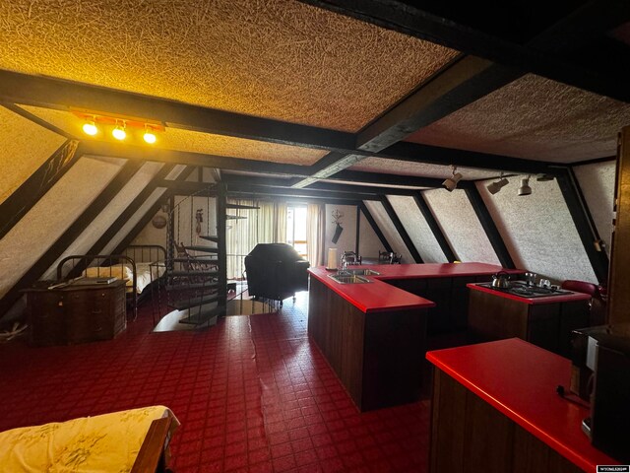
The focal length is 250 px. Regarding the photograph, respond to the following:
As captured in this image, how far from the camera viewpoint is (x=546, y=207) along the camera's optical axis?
123 inches

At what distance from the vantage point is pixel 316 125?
1.83 metres

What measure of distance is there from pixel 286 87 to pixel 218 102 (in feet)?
1.59

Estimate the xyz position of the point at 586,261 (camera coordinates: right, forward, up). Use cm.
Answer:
(347, 313, -32)

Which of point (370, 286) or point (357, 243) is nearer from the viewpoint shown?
point (370, 286)

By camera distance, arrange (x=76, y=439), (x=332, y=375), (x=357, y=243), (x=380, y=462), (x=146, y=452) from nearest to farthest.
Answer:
1. (x=146, y=452)
2. (x=76, y=439)
3. (x=380, y=462)
4. (x=332, y=375)
5. (x=357, y=243)

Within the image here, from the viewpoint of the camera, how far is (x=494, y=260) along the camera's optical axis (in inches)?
177

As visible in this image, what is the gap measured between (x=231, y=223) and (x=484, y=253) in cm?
579

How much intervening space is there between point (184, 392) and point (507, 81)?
9.84 ft

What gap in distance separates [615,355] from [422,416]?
5.59 ft

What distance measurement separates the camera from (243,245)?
6746 mm

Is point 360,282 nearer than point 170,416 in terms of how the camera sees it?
No

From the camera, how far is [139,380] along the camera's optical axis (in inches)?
89.6

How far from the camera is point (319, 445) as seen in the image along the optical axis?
167cm

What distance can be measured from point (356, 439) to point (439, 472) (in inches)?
28.1

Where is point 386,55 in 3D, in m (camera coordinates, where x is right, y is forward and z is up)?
(0.30, 1.02, 0.75)

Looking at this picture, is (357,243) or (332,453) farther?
(357,243)

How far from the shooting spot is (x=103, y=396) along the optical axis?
2.05 meters

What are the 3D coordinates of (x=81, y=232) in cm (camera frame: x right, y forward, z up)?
(-287, 301, 5)

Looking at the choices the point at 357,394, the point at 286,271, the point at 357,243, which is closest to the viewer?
the point at 357,394

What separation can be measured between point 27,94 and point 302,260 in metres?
4.00

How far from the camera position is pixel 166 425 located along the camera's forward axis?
3.51ft

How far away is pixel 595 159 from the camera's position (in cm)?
247
